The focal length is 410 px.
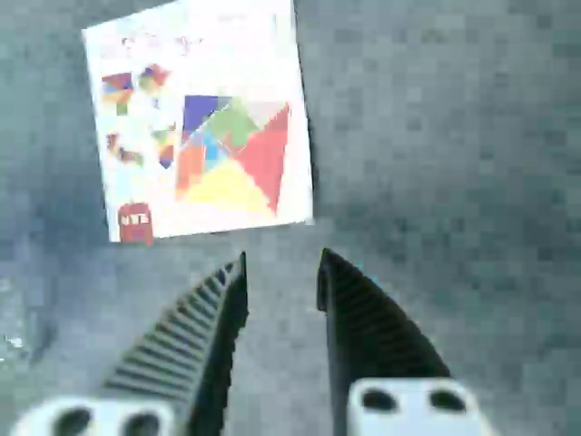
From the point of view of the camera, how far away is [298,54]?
0.561 feet

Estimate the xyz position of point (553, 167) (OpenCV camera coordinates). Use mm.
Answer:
(93, -18, 144)

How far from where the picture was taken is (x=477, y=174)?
150 mm

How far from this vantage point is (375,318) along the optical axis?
0.326 ft

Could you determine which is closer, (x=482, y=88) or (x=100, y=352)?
(x=482, y=88)

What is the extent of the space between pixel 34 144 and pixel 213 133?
10.5 centimetres

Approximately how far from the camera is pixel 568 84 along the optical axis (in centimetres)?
14.1

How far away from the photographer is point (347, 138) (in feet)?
0.543

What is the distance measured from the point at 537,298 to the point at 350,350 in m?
0.098

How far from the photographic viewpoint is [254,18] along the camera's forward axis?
17.6cm

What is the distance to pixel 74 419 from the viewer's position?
2.81 inches

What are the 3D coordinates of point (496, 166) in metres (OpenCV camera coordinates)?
(0.075, -0.018, 0.148)

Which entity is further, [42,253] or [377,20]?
[42,253]

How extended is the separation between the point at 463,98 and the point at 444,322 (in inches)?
3.30

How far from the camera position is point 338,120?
0.545 feet

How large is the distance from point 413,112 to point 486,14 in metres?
0.042

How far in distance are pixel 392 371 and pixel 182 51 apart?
0.163 metres

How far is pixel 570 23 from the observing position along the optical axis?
0.462ft

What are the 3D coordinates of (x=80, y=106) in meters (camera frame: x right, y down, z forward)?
(-0.103, -0.055, 0.205)

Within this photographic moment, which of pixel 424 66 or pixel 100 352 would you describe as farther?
pixel 100 352

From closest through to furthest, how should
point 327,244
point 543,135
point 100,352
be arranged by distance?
point 543,135 → point 327,244 → point 100,352

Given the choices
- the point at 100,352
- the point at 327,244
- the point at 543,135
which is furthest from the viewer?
the point at 100,352

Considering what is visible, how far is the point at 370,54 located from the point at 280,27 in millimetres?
41
